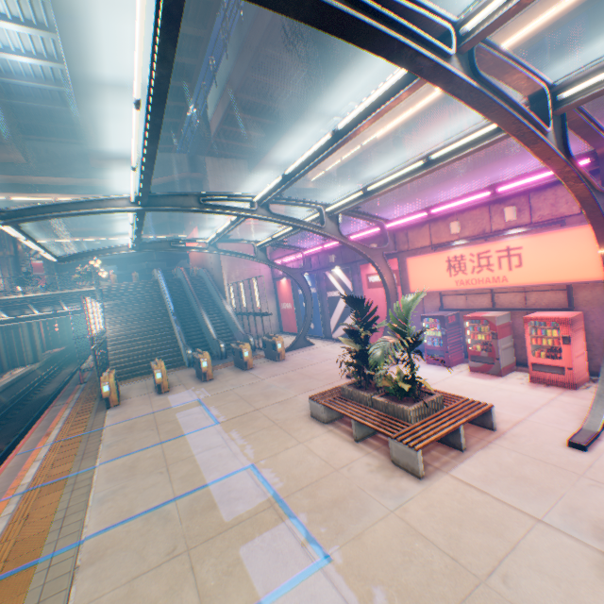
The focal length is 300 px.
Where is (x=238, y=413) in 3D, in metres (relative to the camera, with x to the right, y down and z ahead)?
(-2.12, 3.72, 10.04)

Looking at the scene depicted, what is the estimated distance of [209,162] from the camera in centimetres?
2402

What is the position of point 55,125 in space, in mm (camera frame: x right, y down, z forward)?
(-14339, -10227, 17547)

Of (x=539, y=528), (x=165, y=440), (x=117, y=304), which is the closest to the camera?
(x=539, y=528)

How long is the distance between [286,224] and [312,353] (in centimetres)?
869

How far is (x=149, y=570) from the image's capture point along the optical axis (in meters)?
4.54

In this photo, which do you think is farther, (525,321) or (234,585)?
(525,321)

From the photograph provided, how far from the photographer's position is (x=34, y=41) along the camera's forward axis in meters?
12.5

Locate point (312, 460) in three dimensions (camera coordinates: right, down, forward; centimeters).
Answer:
(24, 356, 680)

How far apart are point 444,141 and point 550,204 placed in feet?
95.7

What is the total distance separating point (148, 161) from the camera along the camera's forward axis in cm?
591

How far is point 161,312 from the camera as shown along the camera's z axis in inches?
889

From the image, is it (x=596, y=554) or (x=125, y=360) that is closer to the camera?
(x=596, y=554)

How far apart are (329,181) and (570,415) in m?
27.7

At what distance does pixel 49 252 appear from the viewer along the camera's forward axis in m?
11.9

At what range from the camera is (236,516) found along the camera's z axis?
5395mm

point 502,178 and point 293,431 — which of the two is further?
point 502,178

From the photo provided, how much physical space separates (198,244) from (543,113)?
28231 mm

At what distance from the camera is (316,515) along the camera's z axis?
515cm

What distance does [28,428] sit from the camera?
14680 mm

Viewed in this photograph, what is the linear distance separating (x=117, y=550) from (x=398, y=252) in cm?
1355

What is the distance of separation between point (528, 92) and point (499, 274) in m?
6.23

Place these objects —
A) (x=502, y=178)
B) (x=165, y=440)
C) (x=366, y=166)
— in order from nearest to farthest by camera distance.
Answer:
(x=165, y=440) < (x=502, y=178) < (x=366, y=166)
